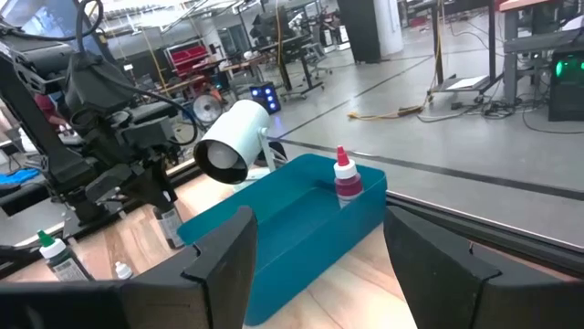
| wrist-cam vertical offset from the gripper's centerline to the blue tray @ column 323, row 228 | Down 13 centimetres. |
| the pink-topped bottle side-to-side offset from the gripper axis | Right 6 centimetres. |
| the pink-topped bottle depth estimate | 38 centimetres. |
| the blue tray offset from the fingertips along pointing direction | 19 centimetres. |
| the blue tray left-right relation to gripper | Right. |
